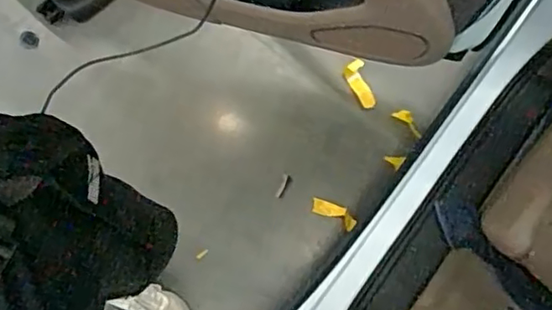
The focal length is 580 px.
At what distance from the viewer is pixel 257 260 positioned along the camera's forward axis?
1.44m

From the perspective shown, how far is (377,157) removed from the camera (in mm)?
1483

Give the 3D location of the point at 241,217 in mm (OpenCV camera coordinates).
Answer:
(-89, 160, 1489)

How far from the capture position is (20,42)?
1.56 meters

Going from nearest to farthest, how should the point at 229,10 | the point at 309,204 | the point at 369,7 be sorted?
the point at 369,7
the point at 229,10
the point at 309,204

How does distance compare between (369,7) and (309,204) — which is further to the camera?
(309,204)

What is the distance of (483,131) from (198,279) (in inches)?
29.85

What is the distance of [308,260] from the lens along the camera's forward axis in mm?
1424

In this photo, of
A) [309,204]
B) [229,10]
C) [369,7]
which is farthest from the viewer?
[309,204]

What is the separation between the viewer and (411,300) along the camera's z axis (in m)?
1.09

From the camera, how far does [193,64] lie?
1.59m

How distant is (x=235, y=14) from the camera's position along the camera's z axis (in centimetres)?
102.2

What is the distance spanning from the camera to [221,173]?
153.3 cm

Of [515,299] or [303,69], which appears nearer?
[515,299]

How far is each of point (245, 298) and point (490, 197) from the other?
64.3 centimetres

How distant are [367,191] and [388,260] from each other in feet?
1.15

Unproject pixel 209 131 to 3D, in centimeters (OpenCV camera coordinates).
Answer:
(-18.0, -6.4, 157.0)

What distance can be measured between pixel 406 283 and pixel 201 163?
66.1 cm

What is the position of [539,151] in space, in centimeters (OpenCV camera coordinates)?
(46.1, -0.7, 101.8)

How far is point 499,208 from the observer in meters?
1.05

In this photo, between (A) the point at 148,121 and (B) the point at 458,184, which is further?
(A) the point at 148,121

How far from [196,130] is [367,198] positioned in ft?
1.61

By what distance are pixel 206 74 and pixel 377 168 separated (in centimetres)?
53.0
